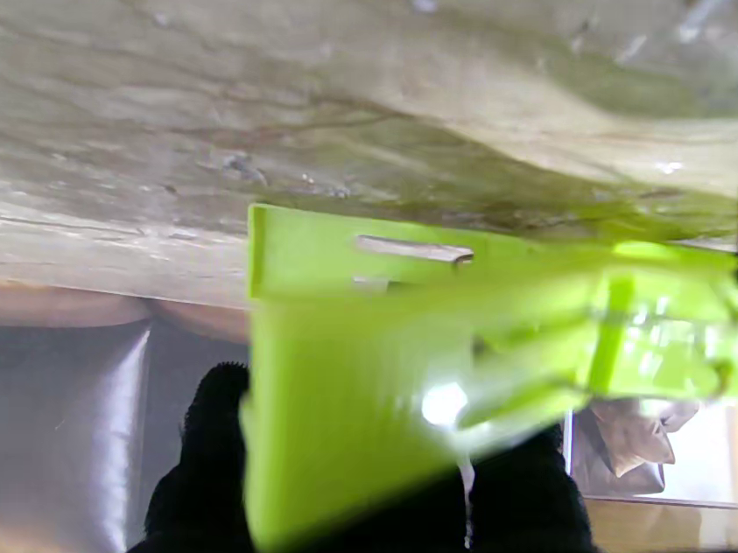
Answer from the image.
depth of point x=169, y=413
Roughly is fine.
17 in, roughly.
How much is the distance from point x=665, y=170 to point x=148, y=100? Roughly is fine.
That's roughly 4 in.
point x=133, y=10 or point x=148, y=100 nearer to camera
It looks like point x=133, y=10 is nearer.
